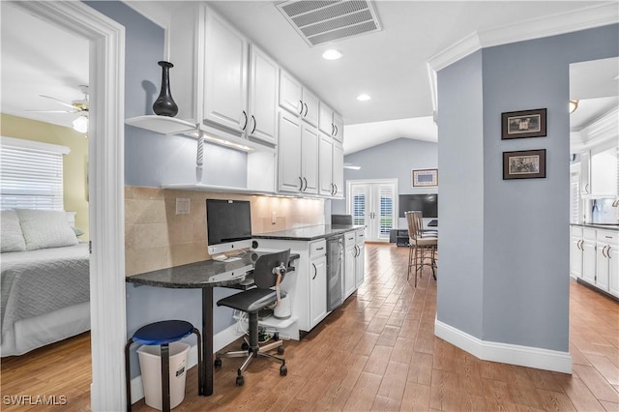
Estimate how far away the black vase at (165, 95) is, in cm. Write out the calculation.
Opposite edges: (165, 60), (165, 116)
True size ≈ 34.8 cm
Size in pixels = 116 − 60 = 56 px
Focal length ≈ 320 px
Depth = focal length × true size ÷ size in pixels = 320 × 34.8 ÷ 56 = 198.9 cm
